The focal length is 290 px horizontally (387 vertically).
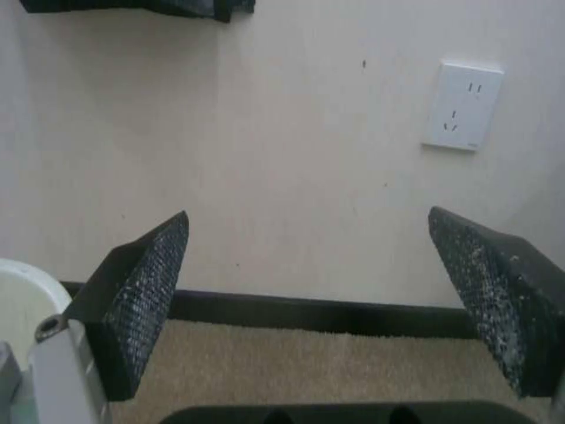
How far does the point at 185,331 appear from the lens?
0.511 m

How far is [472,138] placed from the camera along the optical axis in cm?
41.4

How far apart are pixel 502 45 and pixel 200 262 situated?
51.0 centimetres

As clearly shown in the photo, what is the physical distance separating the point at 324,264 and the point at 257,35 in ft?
0.982

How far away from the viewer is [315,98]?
1.295ft

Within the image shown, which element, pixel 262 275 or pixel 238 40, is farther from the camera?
pixel 262 275

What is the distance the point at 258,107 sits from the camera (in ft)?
1.319

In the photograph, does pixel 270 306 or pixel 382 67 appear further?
pixel 270 306

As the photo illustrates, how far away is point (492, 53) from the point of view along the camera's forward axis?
371mm

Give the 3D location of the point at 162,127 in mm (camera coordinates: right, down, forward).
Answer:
(-177, -93, 417)

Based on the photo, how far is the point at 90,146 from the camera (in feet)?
1.398

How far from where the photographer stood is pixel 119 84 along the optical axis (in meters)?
0.393

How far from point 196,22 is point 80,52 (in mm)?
160

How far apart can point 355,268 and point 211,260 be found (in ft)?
0.846

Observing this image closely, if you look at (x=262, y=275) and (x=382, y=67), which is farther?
(x=262, y=275)

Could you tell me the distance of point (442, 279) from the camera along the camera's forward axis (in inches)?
20.73

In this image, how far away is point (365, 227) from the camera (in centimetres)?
48.1

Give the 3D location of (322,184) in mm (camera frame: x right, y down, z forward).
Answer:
(61, -33, 449)

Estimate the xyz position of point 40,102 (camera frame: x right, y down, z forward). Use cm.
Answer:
(-34.1, -11.6, 39.8)

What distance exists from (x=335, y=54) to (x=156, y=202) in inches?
12.73

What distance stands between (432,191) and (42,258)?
67.5 cm
